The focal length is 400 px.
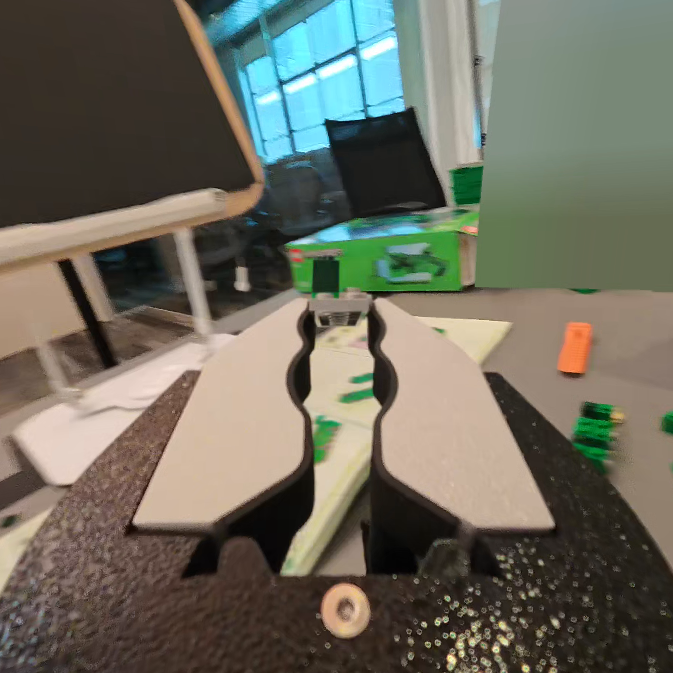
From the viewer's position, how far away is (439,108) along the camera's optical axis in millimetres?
3983

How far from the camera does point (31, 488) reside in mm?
292

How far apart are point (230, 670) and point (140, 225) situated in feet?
1.147

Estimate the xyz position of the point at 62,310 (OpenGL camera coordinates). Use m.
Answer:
(-2.227, 0.213, -3.308)

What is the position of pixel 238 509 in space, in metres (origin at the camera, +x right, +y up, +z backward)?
(-0.016, -0.028, -0.066)

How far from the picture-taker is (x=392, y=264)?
52.4 cm

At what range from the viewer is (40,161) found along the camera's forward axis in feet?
0.983

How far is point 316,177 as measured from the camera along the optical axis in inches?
154.35

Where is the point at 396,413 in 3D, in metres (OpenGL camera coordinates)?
(0.013, -0.016, -0.084)

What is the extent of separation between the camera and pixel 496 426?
8.0cm

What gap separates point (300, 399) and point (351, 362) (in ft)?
0.883

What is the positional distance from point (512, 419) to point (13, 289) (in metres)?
3.896

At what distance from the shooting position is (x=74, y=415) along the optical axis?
37.6 cm

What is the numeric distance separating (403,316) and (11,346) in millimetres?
3922

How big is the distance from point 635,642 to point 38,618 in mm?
76

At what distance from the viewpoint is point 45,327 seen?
3.242 m

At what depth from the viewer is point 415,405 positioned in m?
0.085
